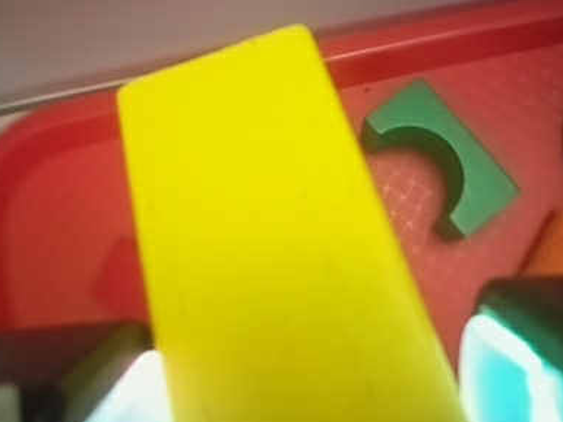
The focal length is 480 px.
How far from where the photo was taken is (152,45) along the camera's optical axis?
0.23 meters

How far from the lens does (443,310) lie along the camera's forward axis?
0.21 meters

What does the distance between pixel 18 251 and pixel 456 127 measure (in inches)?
8.42

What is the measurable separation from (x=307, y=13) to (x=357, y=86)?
4.1 cm

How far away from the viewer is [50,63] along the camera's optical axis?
23.0 centimetres

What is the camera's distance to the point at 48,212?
0.24 m

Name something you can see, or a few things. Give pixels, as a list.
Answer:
- yellow wedge block (291, 307)

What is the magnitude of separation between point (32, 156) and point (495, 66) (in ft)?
0.76

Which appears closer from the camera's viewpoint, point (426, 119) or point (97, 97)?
point (426, 119)

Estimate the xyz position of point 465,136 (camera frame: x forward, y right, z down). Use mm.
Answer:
(186, 73, -29)

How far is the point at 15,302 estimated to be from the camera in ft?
0.79

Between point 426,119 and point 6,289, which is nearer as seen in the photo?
point 426,119

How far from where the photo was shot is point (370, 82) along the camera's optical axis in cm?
22.8

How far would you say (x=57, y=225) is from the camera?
24.1cm

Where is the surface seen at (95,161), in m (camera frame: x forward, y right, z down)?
(0.242, -0.092, -0.024)

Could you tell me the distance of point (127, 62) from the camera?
0.24 m

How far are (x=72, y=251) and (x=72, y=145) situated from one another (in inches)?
2.06
